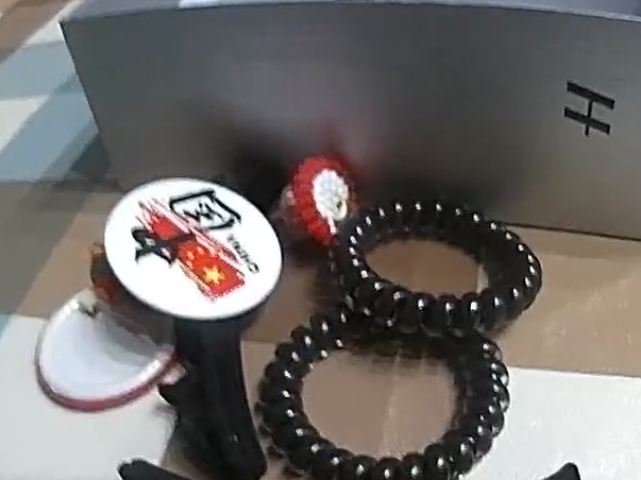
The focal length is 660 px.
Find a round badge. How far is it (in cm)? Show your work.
Position in the image: (190, 246)
Edge pixels: (104, 249), (280, 249)
Apparent span = 280 − 104 = 176 px
Physical span ≈ 4.2 cm
Distance = focal length × physical span / apparent span = 660 × 4.2 / 176 = 15.8 cm
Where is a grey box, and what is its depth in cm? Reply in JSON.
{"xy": [539, 69], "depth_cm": 13.7}
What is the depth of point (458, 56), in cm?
14.1
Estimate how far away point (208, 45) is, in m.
0.155
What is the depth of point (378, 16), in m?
0.140
